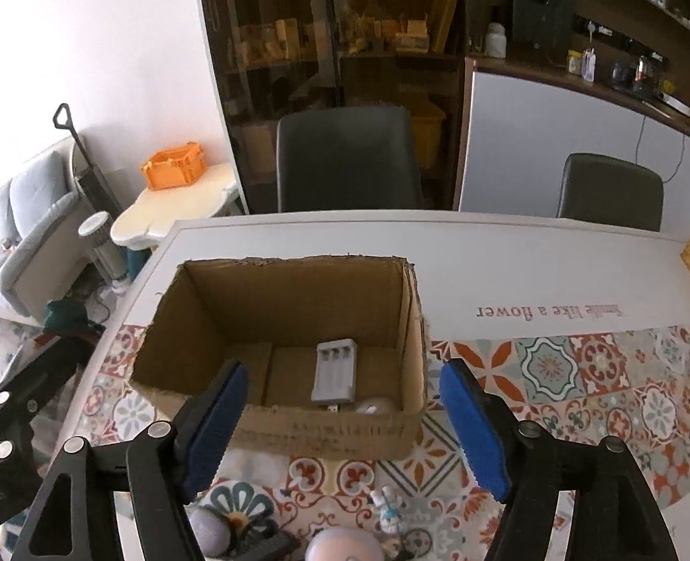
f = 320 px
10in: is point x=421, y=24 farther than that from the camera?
Yep
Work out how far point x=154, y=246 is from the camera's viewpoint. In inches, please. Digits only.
46.2
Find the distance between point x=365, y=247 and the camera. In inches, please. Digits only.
21.5
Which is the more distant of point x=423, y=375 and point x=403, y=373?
point x=403, y=373
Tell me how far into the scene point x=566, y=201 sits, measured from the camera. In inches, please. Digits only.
22.0
